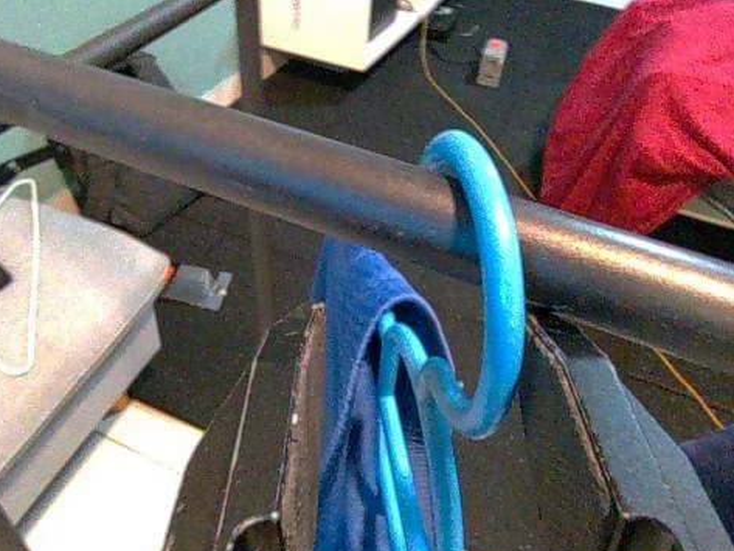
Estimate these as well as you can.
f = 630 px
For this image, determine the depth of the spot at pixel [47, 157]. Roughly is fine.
About 103cm.
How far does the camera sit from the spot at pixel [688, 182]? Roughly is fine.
That's 113cm.
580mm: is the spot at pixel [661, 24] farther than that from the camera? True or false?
True.
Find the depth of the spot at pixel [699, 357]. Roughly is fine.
Close to 10cm.
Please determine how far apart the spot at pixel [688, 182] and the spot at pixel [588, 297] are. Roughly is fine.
Close to 119cm.
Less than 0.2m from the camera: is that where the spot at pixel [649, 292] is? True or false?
True.
